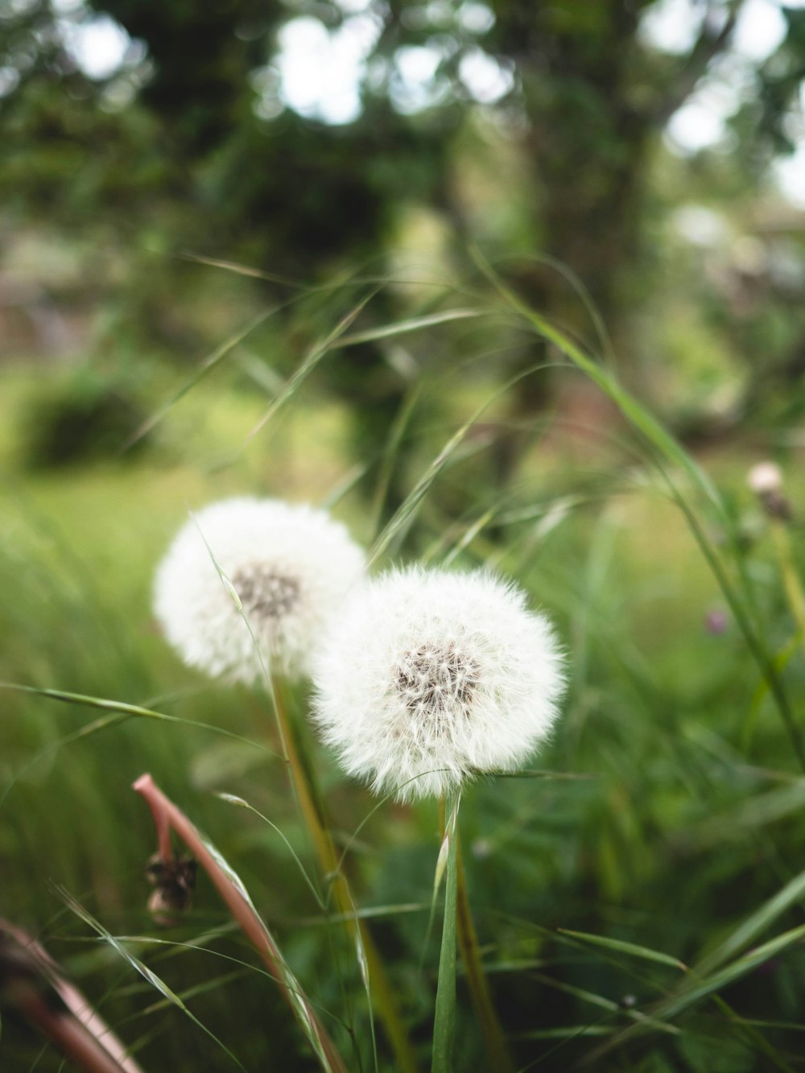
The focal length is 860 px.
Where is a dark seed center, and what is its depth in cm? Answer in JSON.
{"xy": [436, 679], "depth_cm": 15.6}
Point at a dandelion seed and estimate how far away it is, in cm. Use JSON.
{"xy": [436, 682], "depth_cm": 15.6}
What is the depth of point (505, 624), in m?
0.159
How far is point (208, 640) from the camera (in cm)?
19.6
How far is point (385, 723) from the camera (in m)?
0.154
